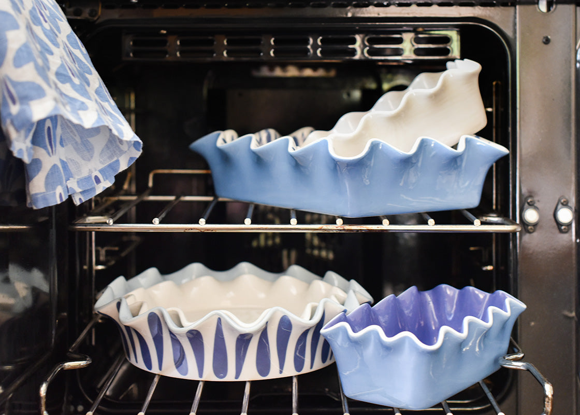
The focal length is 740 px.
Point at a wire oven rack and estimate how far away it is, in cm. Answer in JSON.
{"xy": [248, 225], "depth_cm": 71.1}
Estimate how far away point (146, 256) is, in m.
0.95
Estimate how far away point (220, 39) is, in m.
0.79
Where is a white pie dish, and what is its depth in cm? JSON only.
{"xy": [229, 320], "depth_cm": 68.6}
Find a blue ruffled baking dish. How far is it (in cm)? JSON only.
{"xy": [347, 177], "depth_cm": 69.6}
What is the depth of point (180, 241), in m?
0.95
